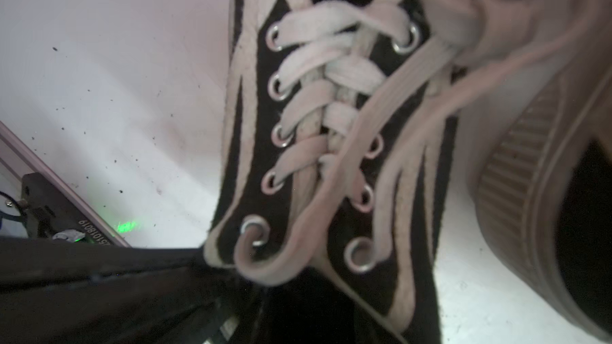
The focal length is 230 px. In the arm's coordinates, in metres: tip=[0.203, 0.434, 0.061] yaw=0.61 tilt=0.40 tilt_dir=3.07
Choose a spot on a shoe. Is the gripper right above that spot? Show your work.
Shoe: pixel (354, 44)
Spot straight below the gripper: (343, 239)
Offset right in the picture ≈ 0.012 m
Offset up in the picture ≈ 0.090 m
Picture right, in the arm's axes = (cos(yaw), sin(yaw)) = (cos(0.61), sin(0.61)) = (0.820, 0.573)
Picture up, in the arm's axes = (-sin(yaw), cos(yaw)) = (-0.573, 0.820)
Move = offset right × picture right + offset up × picture up = 0.012 × (0.820, 0.573) + 0.090 × (-0.573, 0.820) = (-0.042, 0.081) m
Goal = tip + move = (0.203, 0.434) + (-0.042, 0.081) = (0.161, 0.515) m
Length of the move = √((-0.042)² + 0.081²) = 0.091 m
Lined up (within 0.02 m)? 0.091 ≥ 0.02, so no
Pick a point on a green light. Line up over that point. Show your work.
Green light: pixel (128, 226)
Spot straight below the gripper: (343, 239)
Offset right in the picture ≈ -0.201 m
Offset up in the picture ≈ -0.024 m (measured in the arm's xy plane; from this camera angle, the point appears above the landing spot)
Picture right, in the arm's axes = (cos(yaw), sin(yaw)) = (cos(0.61), sin(0.61)) = (0.820, 0.573)
Picture up, in the arm's axes = (-sin(yaw), cos(yaw)) = (-0.573, 0.820)
Move = offset right × picture right + offset up × picture up = -0.201 × (0.820, 0.573) + (-0.024) × (-0.573, 0.820) = (-0.151, -0.135) m
Goal = tip + move = (0.203, 0.434) + (-0.151, -0.135) = (0.052, 0.299) m
Length of the move = √((-0.151)² + (-0.135)²) = 0.203 m
Lined up before moving (within 0.02 m)? 0.203 ≥ 0.02, so no
